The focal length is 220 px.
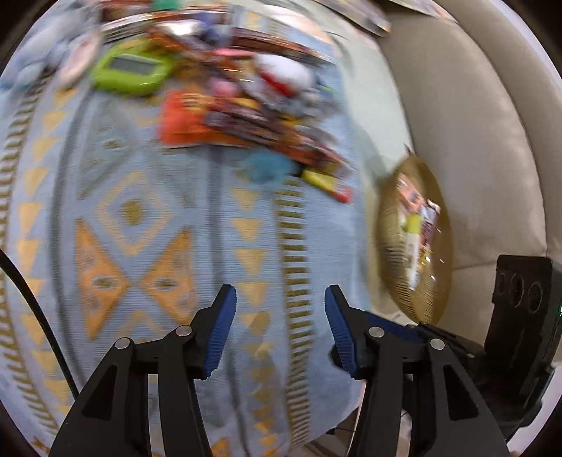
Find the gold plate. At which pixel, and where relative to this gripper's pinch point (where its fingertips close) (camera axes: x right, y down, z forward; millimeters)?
[390, 246], offset (131, -20, 100)

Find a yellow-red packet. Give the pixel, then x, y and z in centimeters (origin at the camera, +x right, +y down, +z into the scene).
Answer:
(327,185), at (4.9, -5.1, 21.6)

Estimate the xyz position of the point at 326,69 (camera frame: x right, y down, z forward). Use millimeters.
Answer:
(72, -252, 254)

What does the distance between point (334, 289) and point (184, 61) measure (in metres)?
0.213

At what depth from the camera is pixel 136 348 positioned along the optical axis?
0.062 meters

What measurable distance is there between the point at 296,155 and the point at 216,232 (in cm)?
9.5

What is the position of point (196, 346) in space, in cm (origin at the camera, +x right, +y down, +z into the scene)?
(-3.1, 4.2, 6.9)

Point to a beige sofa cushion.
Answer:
[457, 123]

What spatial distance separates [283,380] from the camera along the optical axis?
176 millimetres

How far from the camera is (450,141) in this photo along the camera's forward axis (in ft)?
1.093

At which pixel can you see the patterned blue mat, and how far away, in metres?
(141, 225), 0.124 metres

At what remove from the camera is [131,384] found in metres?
0.044

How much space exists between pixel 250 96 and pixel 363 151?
18.6cm

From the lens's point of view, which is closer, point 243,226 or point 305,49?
point 243,226

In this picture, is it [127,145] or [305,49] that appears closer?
[127,145]

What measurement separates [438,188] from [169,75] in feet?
1.485

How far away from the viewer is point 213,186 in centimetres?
15.7

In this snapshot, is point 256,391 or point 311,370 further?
point 311,370

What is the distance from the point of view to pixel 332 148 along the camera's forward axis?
0.214m

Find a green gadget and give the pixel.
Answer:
[130,70]

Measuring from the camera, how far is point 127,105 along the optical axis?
115mm

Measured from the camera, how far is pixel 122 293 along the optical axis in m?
0.111
